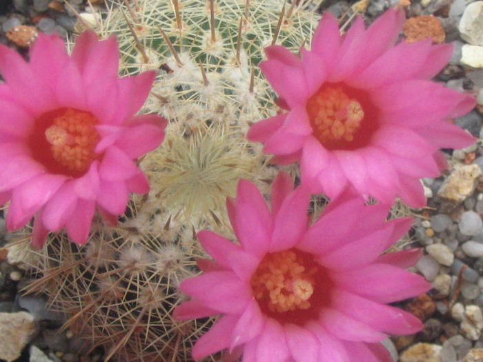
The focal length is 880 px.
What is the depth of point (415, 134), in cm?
17.1
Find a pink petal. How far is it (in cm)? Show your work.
Location: (381, 283)
Edges: (330, 278), (430, 287)
Size in the image = sqrt((430 - 330)^2 + (287 - 278)^2) = 100 px
True size: about 2.0 cm
Distance = focal length * true size / size in the image = 880 * 2.0 / 100 = 17.6 cm
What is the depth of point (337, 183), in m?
0.168
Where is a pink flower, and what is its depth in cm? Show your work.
Location: (363, 110)
Edges: (274, 89), (473, 139)
Size in the image = sqrt((473 - 274)^2 + (139 - 89)^2) = 205 px
True size: about 4.0 cm
Distance = focal length * true size / size in the image = 880 * 4.0 / 205 = 17.2 cm
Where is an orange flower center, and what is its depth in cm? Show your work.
Location: (341, 116)
Edges: (310, 97), (370, 134)
Size in the image = sqrt((370 - 310)^2 + (134 - 97)^2) = 70 px
True size: about 1.4 cm
Distance = focal length * true size / size in the image = 880 * 1.4 / 70 = 17.6 cm
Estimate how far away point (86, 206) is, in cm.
16.7
